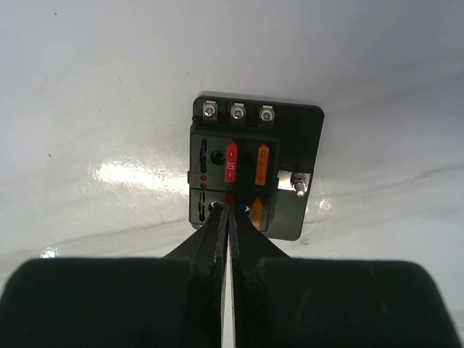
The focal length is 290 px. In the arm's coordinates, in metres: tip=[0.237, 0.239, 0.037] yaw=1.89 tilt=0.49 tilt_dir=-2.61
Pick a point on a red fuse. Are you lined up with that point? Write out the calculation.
Red fuse: at (233, 148)
Spot straight below the gripper: (227, 196)
Error right in the image ≈ 0.003 m
Error up in the image ≈ 0.029 m
Image right, in the arm's axes = (cos(yaw), sin(yaw)) = (cos(1.89), sin(1.89)) = (-0.314, 0.949)
Image up, in the arm's axes = (-sin(yaw), cos(yaw)) = (-0.949, -0.314)
Move = error right · image right + error up · image up = 0.003 · (-0.314, 0.949) + 0.029 · (-0.949, -0.314) = (-0.028, -0.006) m
Target = tip + move = (0.237, 0.239) + (-0.028, -0.006) = (0.209, 0.233) m
Length of the move = √((-0.028)² + (-0.006)²) = 0.029 m
Lined up (within 0.02 m)? 0.029 ≥ 0.02, so no
